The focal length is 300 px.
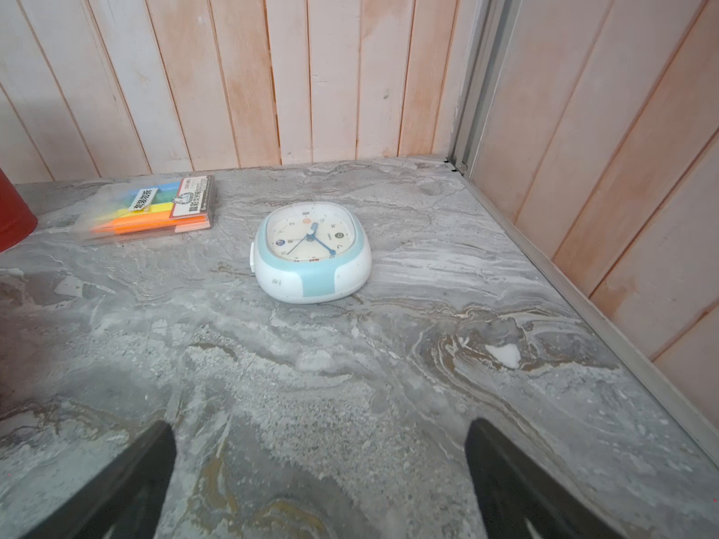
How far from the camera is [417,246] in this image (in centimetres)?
30.2

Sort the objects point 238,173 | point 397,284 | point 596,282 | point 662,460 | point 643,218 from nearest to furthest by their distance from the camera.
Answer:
point 662,460 → point 397,284 → point 643,218 → point 596,282 → point 238,173

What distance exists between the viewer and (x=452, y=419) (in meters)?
0.187

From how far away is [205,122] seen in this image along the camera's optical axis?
1.322ft

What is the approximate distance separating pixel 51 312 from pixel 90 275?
0.043 meters

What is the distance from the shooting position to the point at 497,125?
43.6 cm

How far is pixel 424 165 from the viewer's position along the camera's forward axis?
43.3 cm

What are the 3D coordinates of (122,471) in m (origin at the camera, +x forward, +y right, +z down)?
(0.065, -0.056, 0.045)

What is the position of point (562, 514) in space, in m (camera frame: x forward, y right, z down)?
(0.068, 0.040, 0.046)

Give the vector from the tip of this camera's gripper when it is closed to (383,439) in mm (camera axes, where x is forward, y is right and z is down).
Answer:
(81, 27, 41)

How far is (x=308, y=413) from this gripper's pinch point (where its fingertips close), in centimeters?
9.4

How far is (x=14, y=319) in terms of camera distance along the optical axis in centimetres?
20.8

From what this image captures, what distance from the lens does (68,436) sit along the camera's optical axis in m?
0.156

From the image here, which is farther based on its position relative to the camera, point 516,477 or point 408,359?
point 408,359

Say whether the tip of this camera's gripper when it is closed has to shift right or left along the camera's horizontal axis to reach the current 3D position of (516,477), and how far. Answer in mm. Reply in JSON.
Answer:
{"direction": "right", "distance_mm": 52}

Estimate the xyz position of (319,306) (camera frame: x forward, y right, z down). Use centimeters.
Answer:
(24.0, -3.4, 2.8)

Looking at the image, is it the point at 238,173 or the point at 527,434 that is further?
the point at 238,173

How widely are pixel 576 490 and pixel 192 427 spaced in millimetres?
206

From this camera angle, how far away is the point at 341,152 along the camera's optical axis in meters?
0.472

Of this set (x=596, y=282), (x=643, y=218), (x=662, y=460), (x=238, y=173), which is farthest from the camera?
(x=238, y=173)

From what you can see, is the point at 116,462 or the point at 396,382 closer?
the point at 116,462

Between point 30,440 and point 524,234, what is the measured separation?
493 mm

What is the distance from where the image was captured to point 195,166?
0.433 meters

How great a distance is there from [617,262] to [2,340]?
0.517 meters

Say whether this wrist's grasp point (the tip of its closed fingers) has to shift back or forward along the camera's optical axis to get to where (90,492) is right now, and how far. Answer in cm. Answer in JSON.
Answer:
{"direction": "back", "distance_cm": 3.5}

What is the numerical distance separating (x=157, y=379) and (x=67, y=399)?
0.181ft

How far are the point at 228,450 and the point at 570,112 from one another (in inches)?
16.34
